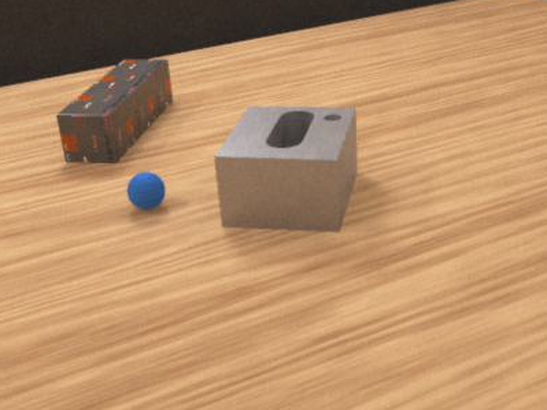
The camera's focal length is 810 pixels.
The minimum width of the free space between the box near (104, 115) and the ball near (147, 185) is 8.8 cm.
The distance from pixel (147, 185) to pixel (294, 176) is 12.7 cm.
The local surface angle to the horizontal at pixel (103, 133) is 90 deg.
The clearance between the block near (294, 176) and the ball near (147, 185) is 5.5 cm.
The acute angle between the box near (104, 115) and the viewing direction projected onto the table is 14 deg.
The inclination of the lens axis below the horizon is 27 deg.
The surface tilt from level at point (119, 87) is 0 deg.
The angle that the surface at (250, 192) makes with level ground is 90 deg.
